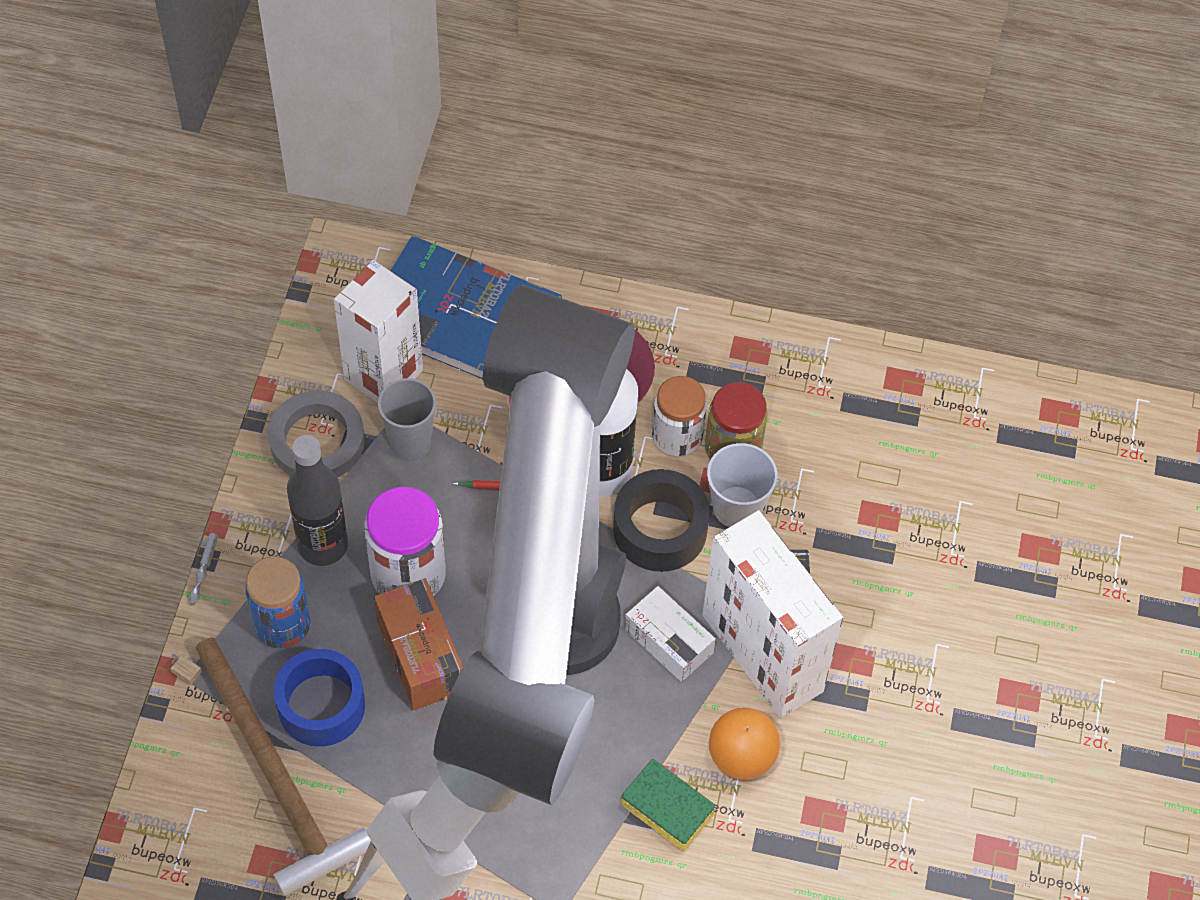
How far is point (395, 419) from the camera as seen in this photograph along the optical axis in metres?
2.812

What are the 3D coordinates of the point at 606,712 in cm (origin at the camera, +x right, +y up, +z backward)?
(0.7, -30.0, -266.3)

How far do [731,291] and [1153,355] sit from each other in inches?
28.57

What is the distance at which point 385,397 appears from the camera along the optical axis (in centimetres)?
276.3

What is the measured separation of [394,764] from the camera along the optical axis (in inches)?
103.36

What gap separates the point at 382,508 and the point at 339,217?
1.526 m

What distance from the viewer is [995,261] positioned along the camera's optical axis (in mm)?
4050

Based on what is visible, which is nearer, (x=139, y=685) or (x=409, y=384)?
(x=409, y=384)

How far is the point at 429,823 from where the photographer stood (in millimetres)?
2087

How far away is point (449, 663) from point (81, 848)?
1117mm

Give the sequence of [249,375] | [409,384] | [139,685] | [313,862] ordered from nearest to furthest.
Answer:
[313,862]
[409,384]
[139,685]
[249,375]

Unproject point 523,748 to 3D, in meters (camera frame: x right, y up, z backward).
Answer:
(-0.066, -0.256, -1.996)

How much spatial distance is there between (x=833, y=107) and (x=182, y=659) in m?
1.980

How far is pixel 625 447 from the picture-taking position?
2720mm

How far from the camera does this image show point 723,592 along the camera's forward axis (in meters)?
2.618

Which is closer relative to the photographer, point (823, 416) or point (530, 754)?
point (530, 754)

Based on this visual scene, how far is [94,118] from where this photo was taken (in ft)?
13.634
